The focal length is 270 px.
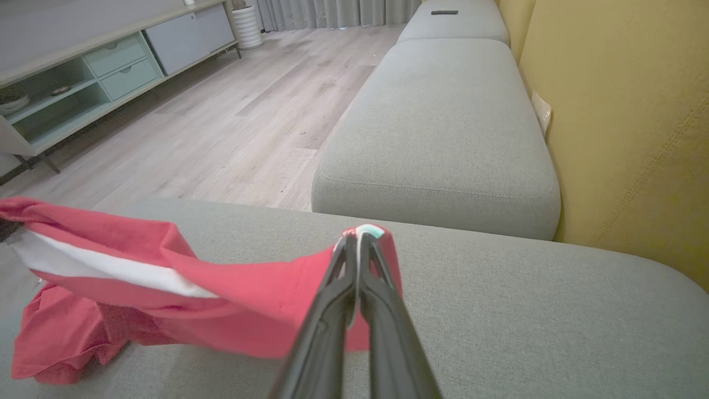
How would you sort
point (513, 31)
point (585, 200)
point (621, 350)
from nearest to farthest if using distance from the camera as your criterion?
1. point (621, 350)
2. point (585, 200)
3. point (513, 31)

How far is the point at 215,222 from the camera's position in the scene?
20.69 inches

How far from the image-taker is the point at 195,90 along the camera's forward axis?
2.21 metres

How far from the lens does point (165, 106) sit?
2039 millimetres

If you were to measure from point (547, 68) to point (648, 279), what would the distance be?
29.12 inches

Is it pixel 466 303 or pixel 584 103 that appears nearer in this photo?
pixel 466 303

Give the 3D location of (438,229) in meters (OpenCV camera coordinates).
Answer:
(0.145, 0.013, 0.478)

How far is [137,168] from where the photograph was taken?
4.739ft

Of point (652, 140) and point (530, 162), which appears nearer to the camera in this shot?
point (652, 140)

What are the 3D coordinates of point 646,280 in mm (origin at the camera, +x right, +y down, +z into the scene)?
(412, 83, 368)

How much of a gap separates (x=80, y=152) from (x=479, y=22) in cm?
249.7

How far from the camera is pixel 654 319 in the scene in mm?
322

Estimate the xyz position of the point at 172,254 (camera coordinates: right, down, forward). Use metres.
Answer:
(-0.112, 0.020, 0.165)

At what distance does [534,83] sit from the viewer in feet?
3.01

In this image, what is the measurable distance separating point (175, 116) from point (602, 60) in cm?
224.7

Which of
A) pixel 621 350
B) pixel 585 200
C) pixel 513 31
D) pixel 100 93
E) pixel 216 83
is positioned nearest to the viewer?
pixel 621 350

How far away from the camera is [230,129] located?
5.373ft

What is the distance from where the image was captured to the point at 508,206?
1.811ft

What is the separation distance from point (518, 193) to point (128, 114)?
2.63 meters

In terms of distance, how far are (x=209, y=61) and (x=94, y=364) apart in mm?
3301

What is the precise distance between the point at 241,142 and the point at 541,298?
1.56 metres

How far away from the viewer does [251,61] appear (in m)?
2.62

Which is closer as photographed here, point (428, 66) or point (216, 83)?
point (428, 66)
